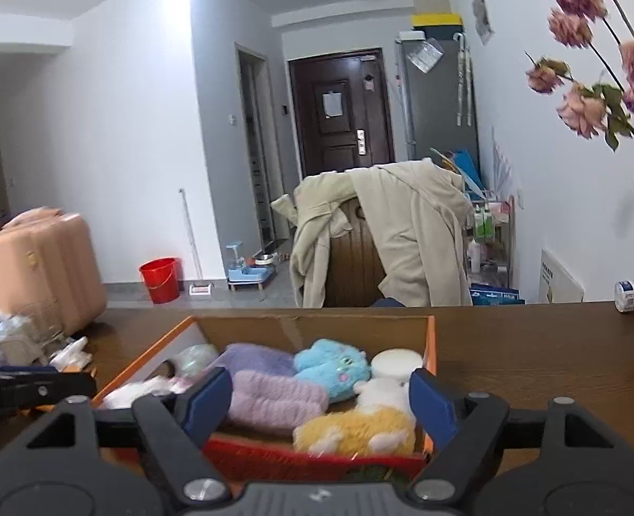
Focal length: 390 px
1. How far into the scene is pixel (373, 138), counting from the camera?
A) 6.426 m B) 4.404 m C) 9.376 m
B) 4.404 m
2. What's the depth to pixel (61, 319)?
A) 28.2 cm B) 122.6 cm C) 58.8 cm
C) 58.8 cm
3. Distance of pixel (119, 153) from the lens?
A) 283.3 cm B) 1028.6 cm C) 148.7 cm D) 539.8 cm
A) 283.3 cm
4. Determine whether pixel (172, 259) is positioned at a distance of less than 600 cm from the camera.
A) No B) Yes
B) Yes
